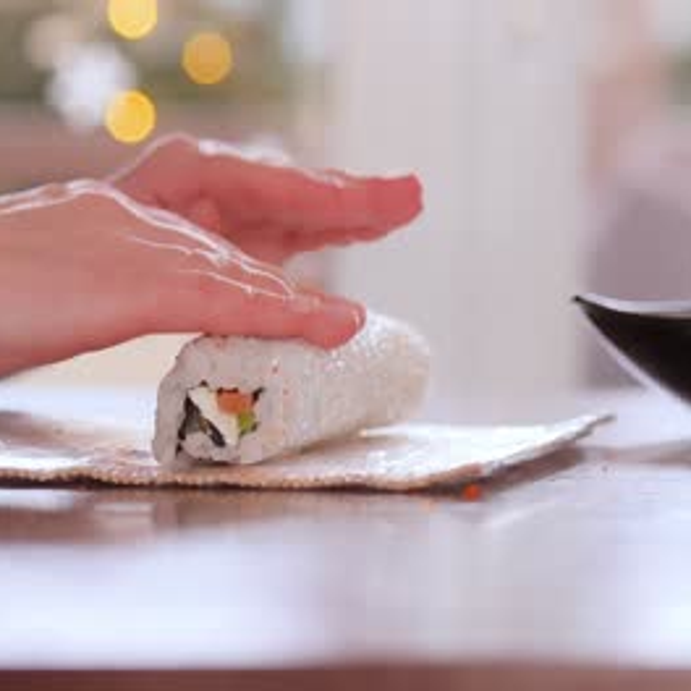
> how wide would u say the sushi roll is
About 37 millimeters.
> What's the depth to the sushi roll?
1117 millimeters, roughly.
